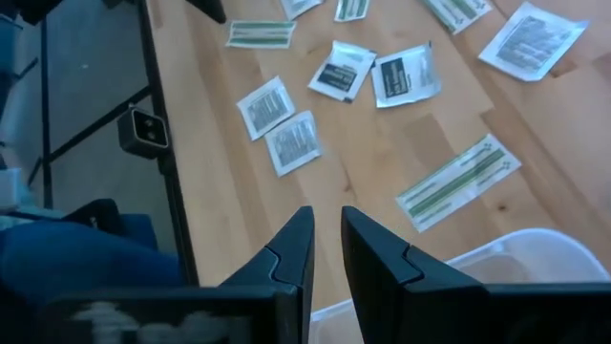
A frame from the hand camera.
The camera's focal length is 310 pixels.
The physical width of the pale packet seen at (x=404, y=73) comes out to 5 centimetres.
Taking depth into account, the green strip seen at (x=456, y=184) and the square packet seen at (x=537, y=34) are 14 centimetres apart.
